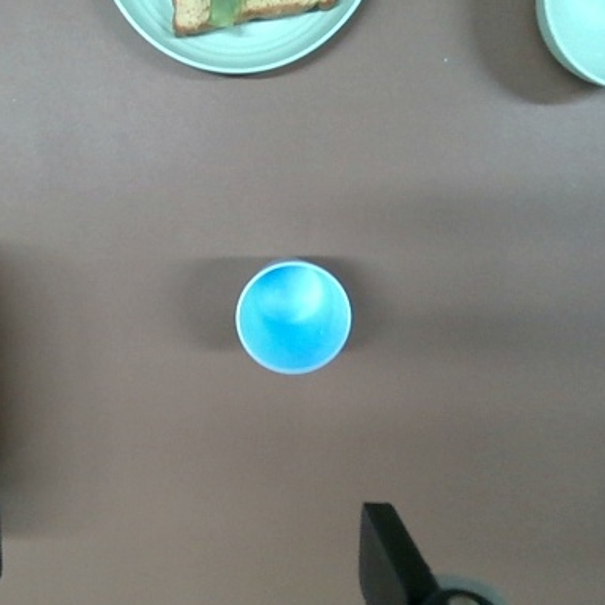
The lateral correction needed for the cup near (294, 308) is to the right.
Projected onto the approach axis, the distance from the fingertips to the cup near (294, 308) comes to 33 cm.
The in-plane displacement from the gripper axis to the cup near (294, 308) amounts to 7 cm right and 3 cm up.
